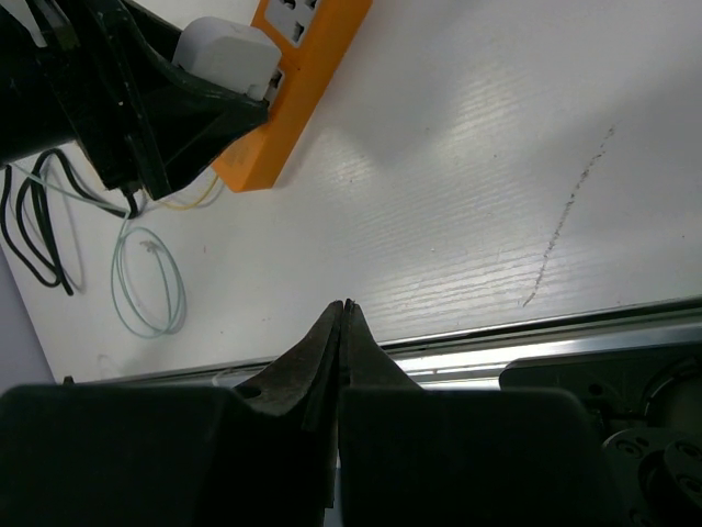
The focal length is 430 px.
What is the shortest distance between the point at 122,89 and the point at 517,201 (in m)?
0.19

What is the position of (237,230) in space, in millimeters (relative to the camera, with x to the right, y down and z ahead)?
(-103, -26, 362)

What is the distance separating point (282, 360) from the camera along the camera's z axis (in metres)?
0.10

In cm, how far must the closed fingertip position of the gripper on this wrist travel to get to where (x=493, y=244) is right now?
12.4

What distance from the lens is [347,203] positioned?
0.952ft

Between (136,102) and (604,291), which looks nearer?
(136,102)

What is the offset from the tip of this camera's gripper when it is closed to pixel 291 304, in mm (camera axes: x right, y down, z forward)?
(-50, 16, 197)

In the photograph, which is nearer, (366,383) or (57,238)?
(366,383)

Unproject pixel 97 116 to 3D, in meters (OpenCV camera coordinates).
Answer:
(-0.113, -0.062, 0.184)

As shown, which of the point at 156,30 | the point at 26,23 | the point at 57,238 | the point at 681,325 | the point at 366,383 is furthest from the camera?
the point at 57,238

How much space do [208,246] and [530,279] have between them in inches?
10.97

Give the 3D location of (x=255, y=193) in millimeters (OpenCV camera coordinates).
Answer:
(-82, -53, 338)

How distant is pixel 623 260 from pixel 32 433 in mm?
231

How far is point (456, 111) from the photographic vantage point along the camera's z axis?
0.764 feet

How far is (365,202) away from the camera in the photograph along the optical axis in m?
0.28

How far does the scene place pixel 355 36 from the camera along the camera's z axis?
0.26m

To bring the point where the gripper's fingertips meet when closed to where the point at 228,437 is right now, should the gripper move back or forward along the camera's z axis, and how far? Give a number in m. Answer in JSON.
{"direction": "back", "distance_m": 0.114}

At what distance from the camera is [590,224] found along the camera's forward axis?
0.21m

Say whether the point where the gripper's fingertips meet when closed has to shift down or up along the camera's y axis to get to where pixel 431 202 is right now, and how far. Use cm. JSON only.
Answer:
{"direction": "up", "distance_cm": 5.3}

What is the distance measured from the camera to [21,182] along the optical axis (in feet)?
1.98

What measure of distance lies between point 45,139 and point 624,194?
10.30 inches

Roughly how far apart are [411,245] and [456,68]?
0.10m

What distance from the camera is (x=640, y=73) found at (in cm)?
18.4

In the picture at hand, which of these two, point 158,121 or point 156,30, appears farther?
point 156,30

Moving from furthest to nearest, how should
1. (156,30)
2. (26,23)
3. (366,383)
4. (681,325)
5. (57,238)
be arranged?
1. (57,238)
2. (156,30)
3. (681,325)
4. (26,23)
5. (366,383)

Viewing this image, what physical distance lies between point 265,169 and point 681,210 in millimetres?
241

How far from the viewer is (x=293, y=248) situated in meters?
0.33
